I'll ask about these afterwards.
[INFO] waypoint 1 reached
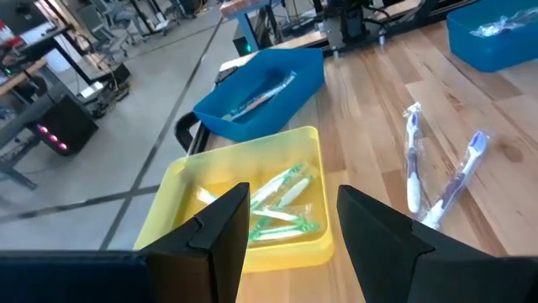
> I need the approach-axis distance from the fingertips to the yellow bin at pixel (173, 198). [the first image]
About 29.7cm
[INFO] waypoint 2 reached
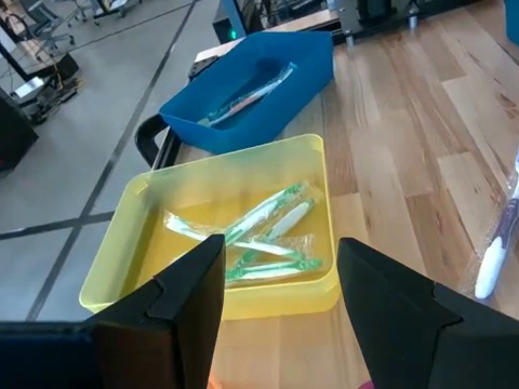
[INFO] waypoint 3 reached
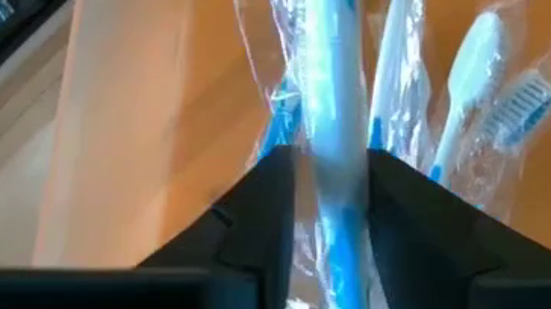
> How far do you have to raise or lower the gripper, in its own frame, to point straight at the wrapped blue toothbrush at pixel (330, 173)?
0.8cm up
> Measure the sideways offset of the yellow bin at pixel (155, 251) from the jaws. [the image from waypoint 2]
13.4cm left
